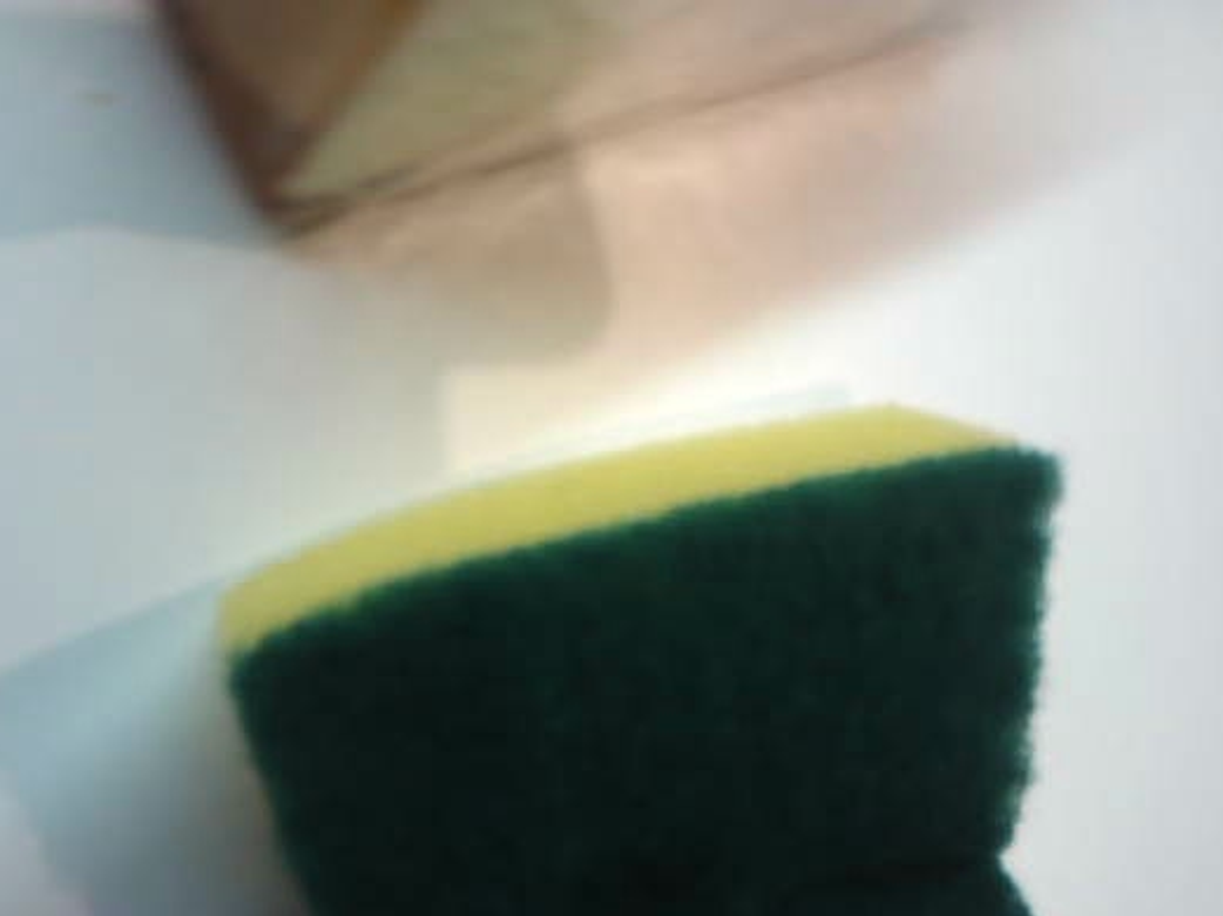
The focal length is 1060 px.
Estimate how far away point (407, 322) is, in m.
0.10
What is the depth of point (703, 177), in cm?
11.7
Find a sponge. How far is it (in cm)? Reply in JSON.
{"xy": [674, 710], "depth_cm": 8.0}
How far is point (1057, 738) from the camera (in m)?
0.15
